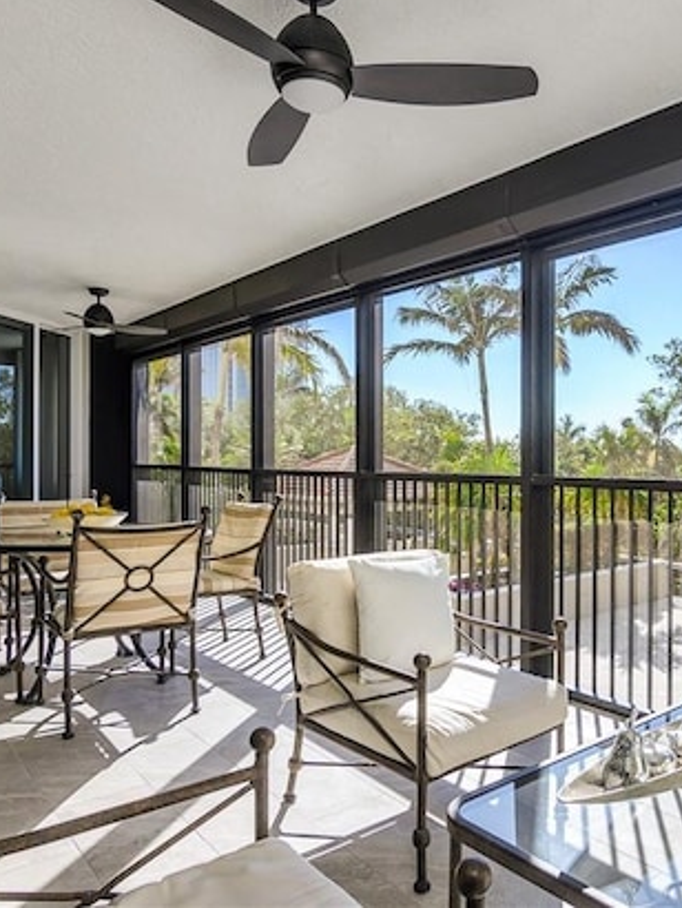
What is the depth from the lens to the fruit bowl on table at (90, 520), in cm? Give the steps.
Edges: (50, 519), (123, 521)
Physical size across the view: about 37.9 cm
Size in the image = sqrt((123 - 50)^2 + (521 - 519)^2) = 73 px
Focal length: about 720 px
Depth = focal length * physical size / size in the image = 720 * 37.9 / 73 = 373.8 cm
